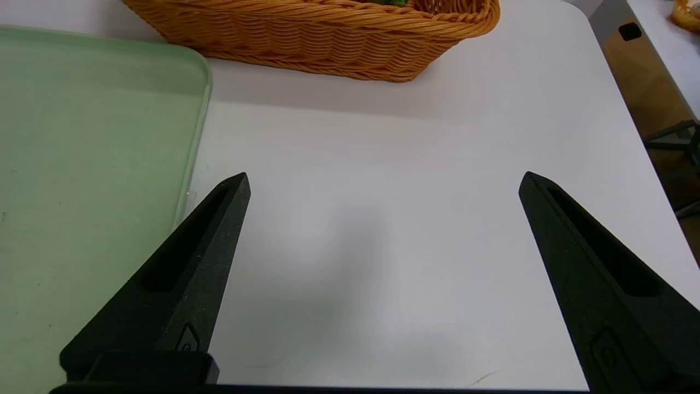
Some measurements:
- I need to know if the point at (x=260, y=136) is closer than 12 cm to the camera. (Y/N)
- N
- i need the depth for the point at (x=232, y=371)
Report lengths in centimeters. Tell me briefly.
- The depth of the point at (x=232, y=371) is 20.4 cm.
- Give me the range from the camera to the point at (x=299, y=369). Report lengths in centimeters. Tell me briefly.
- In camera coordinates, the point at (x=299, y=369) has a depth of 21.0 cm.
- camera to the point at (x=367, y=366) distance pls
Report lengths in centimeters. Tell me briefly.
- The point at (x=367, y=366) sits 21.6 cm from the camera.
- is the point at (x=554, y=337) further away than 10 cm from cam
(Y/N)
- Y
